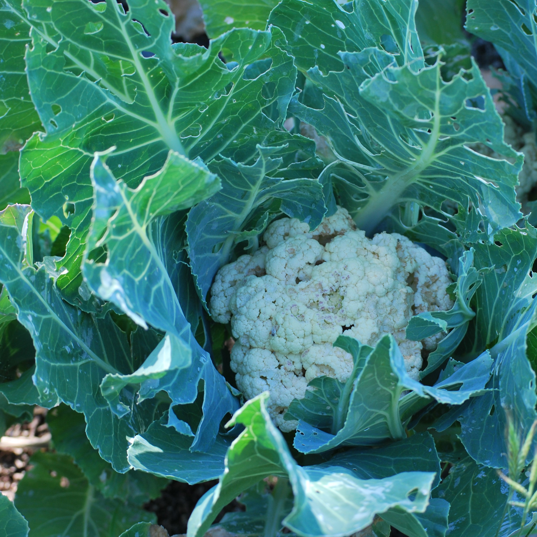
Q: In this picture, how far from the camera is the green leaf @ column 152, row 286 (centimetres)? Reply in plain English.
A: Measured from the camera, the green leaf @ column 152, row 286 is 51.9 centimetres away.
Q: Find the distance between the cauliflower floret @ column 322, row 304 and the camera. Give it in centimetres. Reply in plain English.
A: From the look of it, the cauliflower floret @ column 322, row 304 is 61.9 centimetres from the camera.
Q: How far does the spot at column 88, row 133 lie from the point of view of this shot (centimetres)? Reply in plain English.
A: The camera sees the spot at column 88, row 133 at a depth of 57.1 centimetres.
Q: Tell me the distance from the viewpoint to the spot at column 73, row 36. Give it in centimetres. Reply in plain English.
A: From the viewpoint of this photo, the spot at column 73, row 36 is 54.5 centimetres away.
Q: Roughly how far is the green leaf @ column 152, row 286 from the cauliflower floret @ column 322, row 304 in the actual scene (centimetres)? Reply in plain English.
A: The distance from the green leaf @ column 152, row 286 to the cauliflower floret @ column 322, row 304 is 15.2 centimetres.
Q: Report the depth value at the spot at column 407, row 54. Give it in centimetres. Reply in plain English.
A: Seen from the camera, the spot at column 407, row 54 lies at a depth of 60.7 centimetres.
